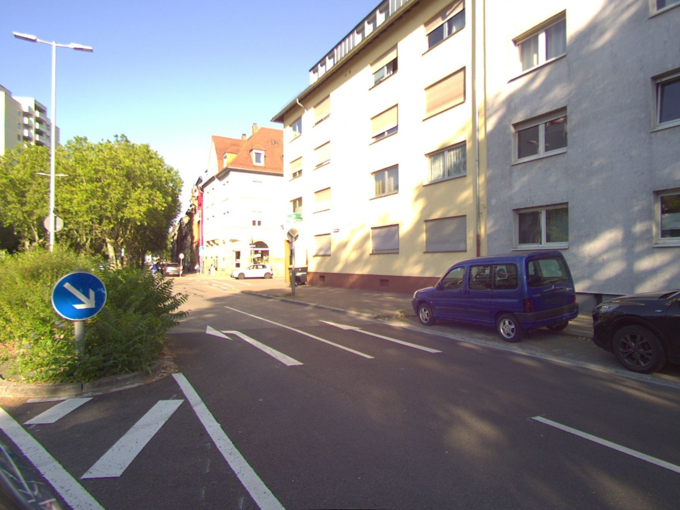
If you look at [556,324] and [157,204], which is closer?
[556,324]

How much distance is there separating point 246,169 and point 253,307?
1317 inches

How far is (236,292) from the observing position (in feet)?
85.3

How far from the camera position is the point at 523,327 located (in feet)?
27.3

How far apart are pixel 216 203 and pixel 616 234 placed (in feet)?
149

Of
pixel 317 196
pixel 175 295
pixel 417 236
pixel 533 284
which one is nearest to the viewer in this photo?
pixel 175 295

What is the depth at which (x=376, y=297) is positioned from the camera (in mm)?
18806

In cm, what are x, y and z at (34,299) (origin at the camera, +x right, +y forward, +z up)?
(-498, 703, -70)

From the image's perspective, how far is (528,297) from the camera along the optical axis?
817 centimetres

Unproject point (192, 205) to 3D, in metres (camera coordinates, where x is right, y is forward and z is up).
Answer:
(-23.82, 69.04, 7.87)

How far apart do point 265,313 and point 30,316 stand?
7916 mm

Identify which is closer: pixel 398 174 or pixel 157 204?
pixel 398 174

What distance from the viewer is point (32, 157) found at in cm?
4451

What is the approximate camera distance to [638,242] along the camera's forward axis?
1051cm

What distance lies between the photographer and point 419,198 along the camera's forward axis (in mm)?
18133

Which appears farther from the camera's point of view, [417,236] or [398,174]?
[398,174]

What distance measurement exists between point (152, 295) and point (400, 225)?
1388 centimetres

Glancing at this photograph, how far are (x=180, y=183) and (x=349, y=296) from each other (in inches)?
2303

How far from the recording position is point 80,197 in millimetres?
40353

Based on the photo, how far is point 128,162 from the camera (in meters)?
47.5

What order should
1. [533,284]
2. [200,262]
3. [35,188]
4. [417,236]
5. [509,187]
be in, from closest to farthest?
[533,284]
[509,187]
[417,236]
[35,188]
[200,262]

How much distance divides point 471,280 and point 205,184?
49525 millimetres

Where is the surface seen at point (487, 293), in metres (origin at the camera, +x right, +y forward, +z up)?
(3.16, 9.00, -0.81)
